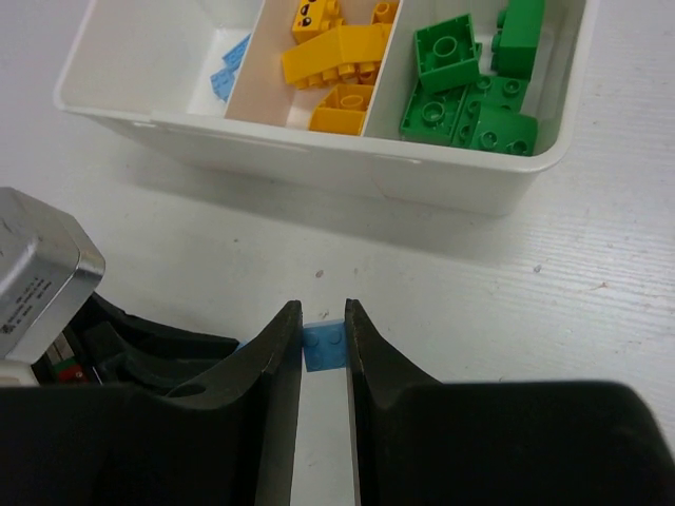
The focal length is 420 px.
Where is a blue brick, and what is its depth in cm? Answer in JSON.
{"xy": [324, 339], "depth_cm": 14.6}
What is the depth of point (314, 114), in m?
0.229
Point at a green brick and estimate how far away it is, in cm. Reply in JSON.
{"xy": [519, 21], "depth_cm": 22.3}
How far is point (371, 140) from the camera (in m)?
0.173
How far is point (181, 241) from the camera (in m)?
0.314
